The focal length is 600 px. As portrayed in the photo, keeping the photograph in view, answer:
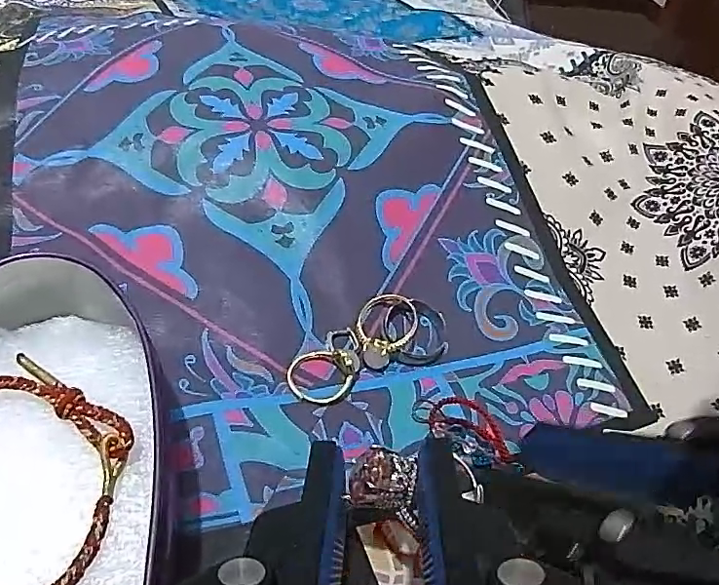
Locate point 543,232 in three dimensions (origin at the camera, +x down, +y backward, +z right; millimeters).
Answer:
(-24, -232, 73)

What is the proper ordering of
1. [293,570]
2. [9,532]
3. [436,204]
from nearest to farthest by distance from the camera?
[293,570], [9,532], [436,204]

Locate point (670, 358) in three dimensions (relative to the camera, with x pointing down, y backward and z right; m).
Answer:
(0.024, -0.204, 0.118)

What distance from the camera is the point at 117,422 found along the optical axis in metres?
0.13

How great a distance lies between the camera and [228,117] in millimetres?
214

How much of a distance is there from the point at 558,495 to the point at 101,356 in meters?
0.12

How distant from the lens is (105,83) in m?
0.21

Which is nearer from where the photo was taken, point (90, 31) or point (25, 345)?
point (25, 345)

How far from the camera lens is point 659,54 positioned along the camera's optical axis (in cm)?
176.7

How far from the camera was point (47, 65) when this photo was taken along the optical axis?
212 millimetres

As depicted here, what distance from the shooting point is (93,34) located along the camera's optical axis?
0.769 ft

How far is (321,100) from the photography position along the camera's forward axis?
235 mm

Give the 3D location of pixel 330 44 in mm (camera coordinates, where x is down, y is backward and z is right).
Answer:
(-118, -269, -14)

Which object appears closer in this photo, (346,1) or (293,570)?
(293,570)

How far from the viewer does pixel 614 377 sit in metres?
0.20

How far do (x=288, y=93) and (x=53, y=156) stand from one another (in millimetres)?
96

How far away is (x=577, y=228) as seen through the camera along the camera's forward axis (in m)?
0.24

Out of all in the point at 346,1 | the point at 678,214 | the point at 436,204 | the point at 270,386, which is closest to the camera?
the point at 270,386

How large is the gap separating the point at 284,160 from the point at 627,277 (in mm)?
144

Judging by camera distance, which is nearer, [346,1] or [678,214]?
[678,214]

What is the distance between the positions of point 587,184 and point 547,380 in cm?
10.2

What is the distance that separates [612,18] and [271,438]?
2178mm

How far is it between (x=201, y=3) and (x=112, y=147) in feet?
0.98
